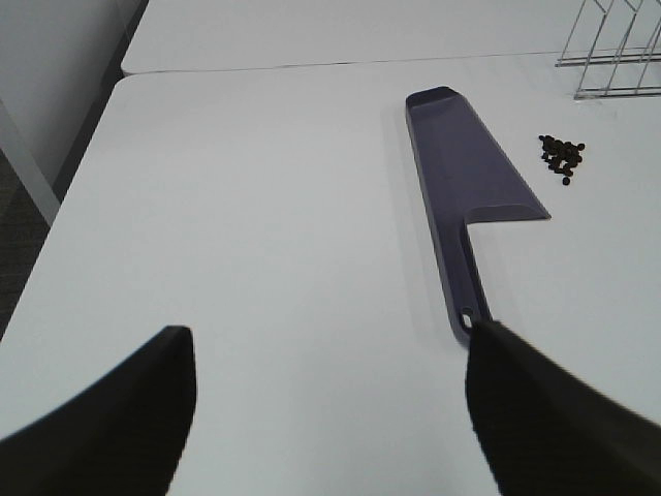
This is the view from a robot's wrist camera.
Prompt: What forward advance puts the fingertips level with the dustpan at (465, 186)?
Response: Looks like 38.3 centimeters.

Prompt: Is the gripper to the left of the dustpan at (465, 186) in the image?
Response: yes

